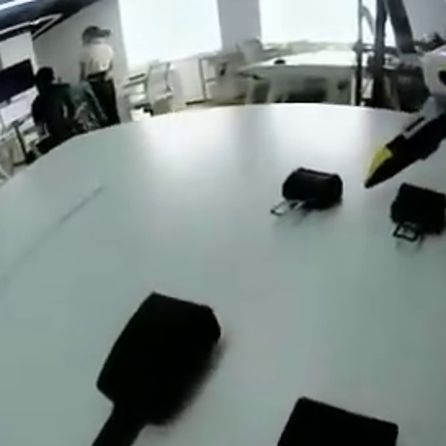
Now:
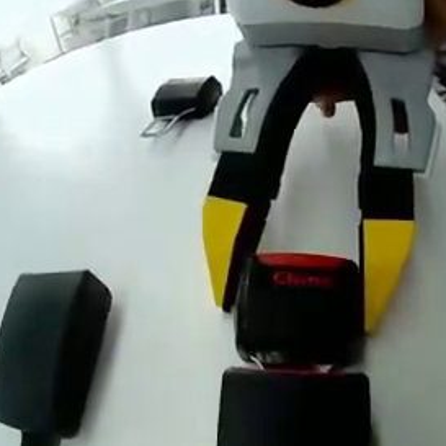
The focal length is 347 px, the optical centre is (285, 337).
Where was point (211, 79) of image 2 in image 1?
[335, 177]
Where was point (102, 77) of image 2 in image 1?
[241, 141]
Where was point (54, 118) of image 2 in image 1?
[195, 167]
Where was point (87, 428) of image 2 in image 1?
[173, 421]
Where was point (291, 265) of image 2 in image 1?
moved
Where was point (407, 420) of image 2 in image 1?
out of view
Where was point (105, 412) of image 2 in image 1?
[190, 413]
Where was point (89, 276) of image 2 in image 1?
[208, 311]
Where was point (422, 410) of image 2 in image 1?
out of view
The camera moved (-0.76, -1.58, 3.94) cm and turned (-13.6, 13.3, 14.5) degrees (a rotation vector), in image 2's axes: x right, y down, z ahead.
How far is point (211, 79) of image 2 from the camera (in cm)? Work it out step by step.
Match in image 1: (335, 177)
Lens distortion: too large to triangulate
Estimated depth ≈ 21.8 cm
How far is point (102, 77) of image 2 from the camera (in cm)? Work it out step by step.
Match in image 1: (241, 141)
Lens distortion: too large to triangulate
Estimated depth ≈ 30.0 cm
